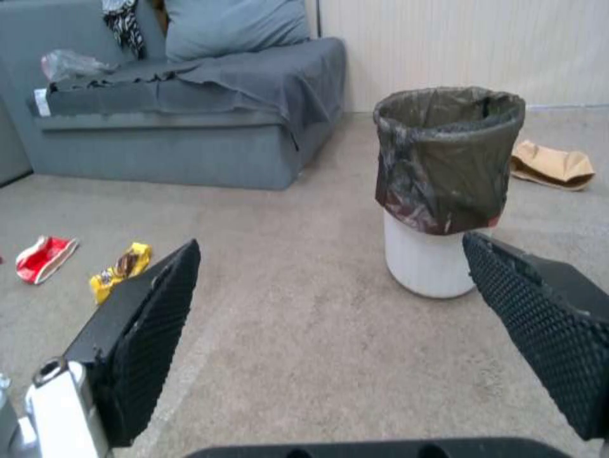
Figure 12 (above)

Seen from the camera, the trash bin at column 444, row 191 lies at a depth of 18 in.
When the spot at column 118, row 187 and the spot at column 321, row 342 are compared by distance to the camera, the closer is the spot at column 321, row 342.
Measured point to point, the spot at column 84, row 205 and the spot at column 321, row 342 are 41 in apart.
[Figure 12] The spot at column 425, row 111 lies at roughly 25 in from the camera.
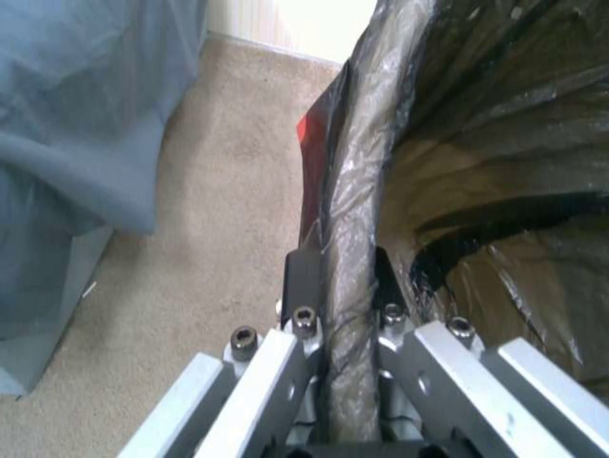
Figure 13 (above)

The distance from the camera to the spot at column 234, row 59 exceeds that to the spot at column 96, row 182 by 19 in.
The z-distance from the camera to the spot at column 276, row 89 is 29 in.
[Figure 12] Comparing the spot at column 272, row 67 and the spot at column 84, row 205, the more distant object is the spot at column 84, row 205.
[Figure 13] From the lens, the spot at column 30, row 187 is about 10 in away.
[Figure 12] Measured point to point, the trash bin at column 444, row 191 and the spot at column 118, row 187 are 48 in apart.
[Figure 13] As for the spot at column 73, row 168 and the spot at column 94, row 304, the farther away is the spot at column 94, row 304.
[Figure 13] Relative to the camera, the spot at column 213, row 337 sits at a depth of 16 in.
